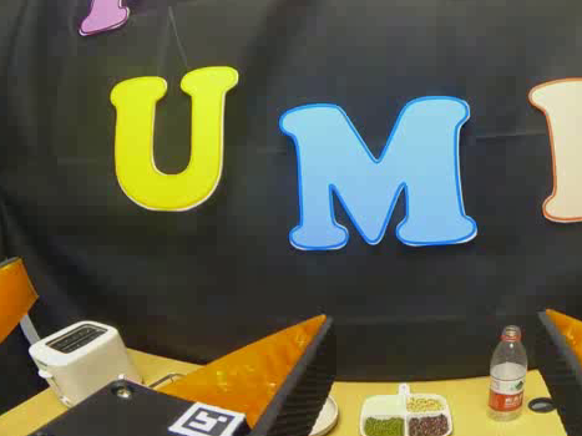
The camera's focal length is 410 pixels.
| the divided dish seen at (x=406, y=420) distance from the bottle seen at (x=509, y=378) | 0.204 metres |
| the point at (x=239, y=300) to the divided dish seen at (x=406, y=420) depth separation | 0.205 metres |
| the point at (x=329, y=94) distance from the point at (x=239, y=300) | 0.498 metres |
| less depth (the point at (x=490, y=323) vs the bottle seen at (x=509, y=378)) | the bottle seen at (x=509, y=378) |
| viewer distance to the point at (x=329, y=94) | 0.699 metres |
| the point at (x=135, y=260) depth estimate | 0.867 metres |
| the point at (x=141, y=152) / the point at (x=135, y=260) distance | 0.266 metres |
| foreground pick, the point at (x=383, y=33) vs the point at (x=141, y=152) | the point at (x=383, y=33) |
